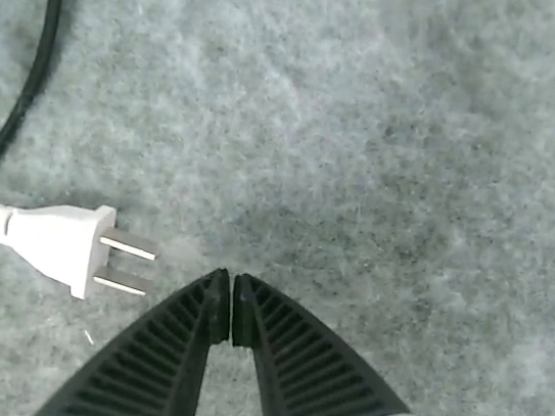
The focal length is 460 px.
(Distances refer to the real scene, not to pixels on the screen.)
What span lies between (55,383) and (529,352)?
0.147 metres

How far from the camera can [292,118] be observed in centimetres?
13.5

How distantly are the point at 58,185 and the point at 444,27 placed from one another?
12.0 cm

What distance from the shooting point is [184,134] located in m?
0.131

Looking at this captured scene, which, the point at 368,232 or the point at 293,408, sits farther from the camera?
the point at 368,232

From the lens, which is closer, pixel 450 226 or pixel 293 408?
pixel 293 408

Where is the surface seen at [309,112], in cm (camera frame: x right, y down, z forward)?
(0.9, -2.8, 13.5)

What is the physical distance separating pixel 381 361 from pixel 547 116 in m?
0.092

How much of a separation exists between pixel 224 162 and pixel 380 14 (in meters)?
0.062

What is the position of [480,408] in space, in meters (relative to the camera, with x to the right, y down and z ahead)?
(0.066, 0.065, 0.151)

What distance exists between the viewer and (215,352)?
0.137m

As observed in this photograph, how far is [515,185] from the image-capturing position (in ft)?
0.478

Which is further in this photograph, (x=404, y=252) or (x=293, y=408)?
(x=404, y=252)

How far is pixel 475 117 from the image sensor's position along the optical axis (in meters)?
0.142

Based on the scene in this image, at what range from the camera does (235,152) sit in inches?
5.25

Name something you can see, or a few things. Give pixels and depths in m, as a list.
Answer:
- grey carpet (390,120): 0.139 m
- two-prong plug (58,243): 0.119 m

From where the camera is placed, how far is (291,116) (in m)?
0.135

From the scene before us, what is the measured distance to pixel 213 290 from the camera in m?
0.116
